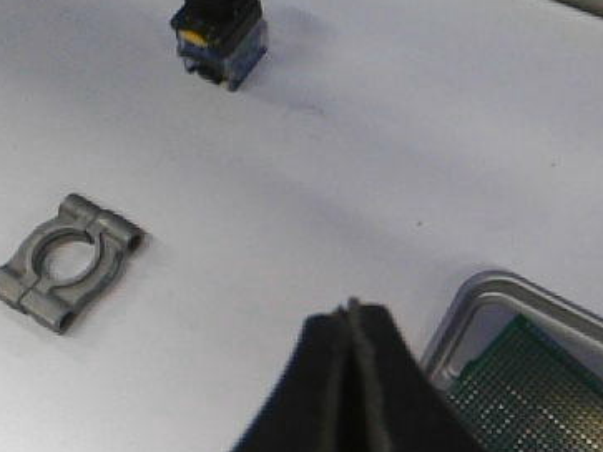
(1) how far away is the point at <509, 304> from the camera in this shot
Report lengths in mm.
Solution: 331 millimeters
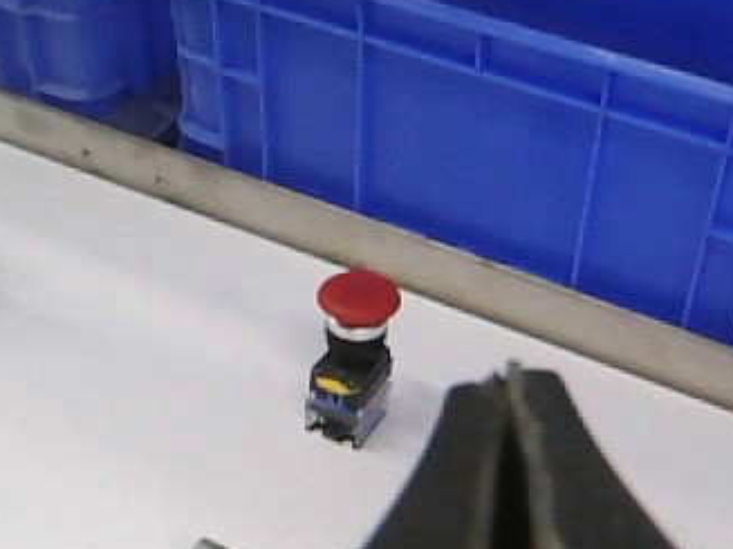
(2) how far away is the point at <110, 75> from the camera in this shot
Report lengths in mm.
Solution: 724 millimeters
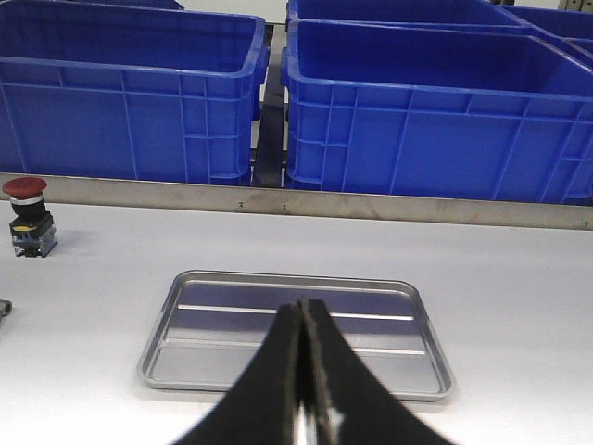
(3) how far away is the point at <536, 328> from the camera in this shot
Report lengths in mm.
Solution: 425 millimeters
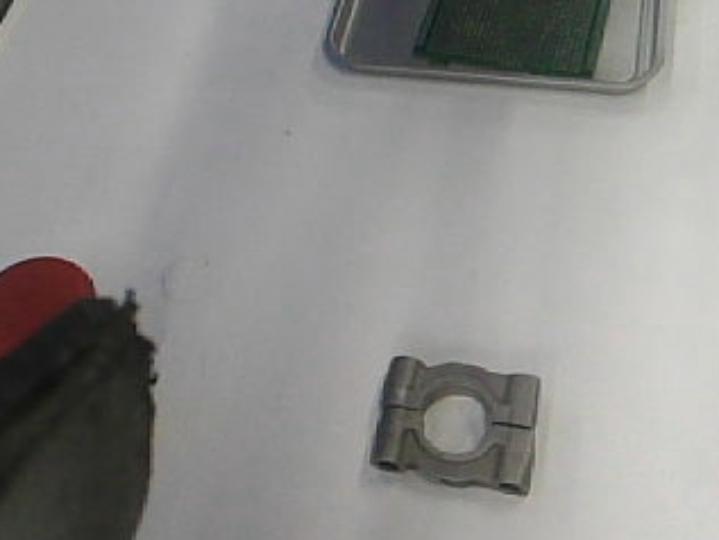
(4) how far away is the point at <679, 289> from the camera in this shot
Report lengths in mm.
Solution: 409 millimeters
